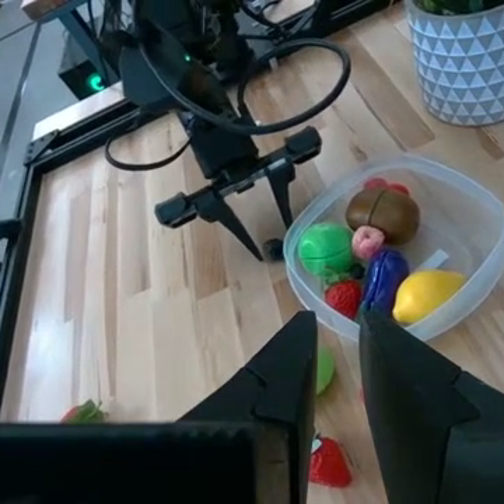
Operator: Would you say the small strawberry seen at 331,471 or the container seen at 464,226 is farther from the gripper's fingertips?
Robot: the container
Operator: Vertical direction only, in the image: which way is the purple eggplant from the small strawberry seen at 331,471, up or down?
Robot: up
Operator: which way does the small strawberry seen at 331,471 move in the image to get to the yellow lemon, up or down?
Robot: up
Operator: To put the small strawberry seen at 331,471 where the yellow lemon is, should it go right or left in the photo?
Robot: right
